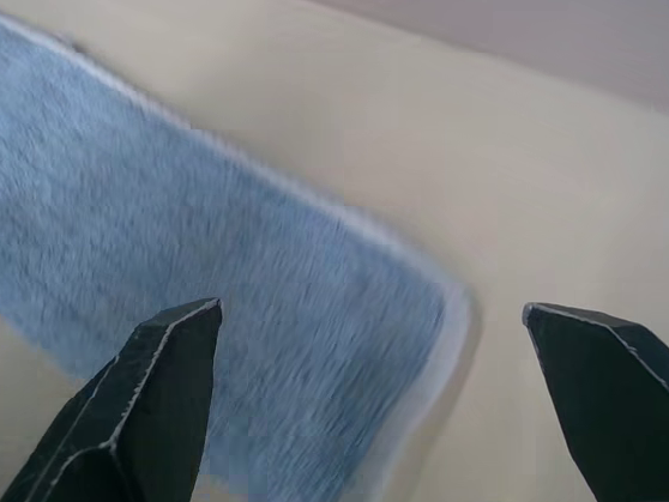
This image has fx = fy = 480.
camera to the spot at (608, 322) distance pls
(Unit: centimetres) 7.7 centimetres
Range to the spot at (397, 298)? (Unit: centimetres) 16.1 centimetres
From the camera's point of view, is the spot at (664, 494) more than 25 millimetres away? yep
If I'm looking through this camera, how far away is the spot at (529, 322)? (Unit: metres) 0.103 metres
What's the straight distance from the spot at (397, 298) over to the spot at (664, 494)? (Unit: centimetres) 10.3 centimetres
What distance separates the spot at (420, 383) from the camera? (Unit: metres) 0.146 metres
